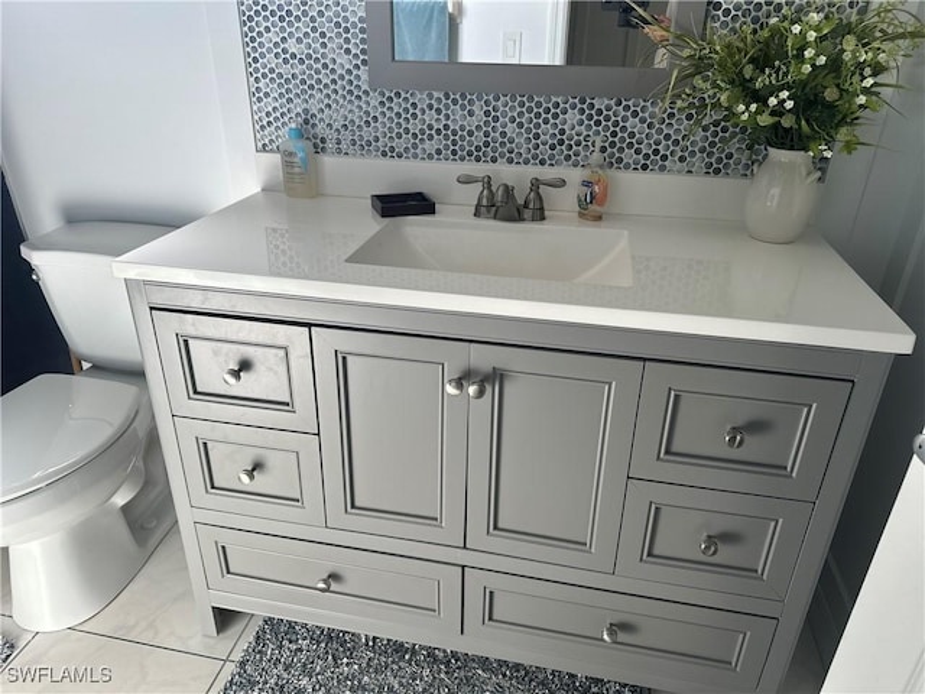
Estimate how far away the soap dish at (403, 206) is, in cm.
144.3
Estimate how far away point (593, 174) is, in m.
1.42
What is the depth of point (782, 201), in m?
1.25
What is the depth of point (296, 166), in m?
1.52
